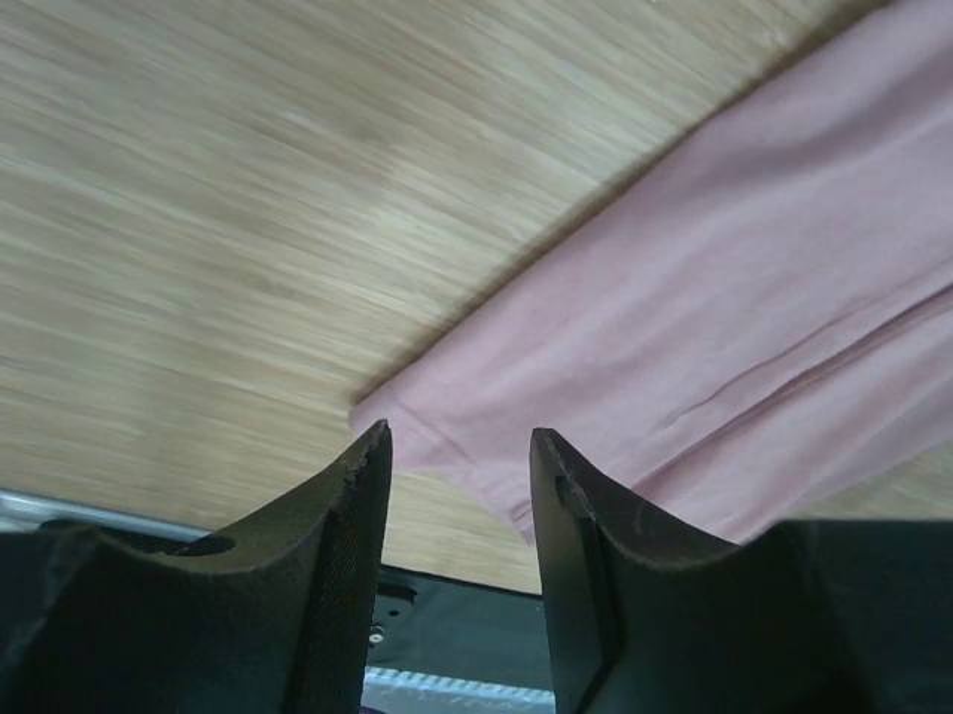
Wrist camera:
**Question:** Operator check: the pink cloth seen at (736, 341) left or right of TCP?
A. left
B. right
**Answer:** B.

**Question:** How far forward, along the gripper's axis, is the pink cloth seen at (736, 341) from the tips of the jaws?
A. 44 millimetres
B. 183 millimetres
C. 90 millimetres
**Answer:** C.

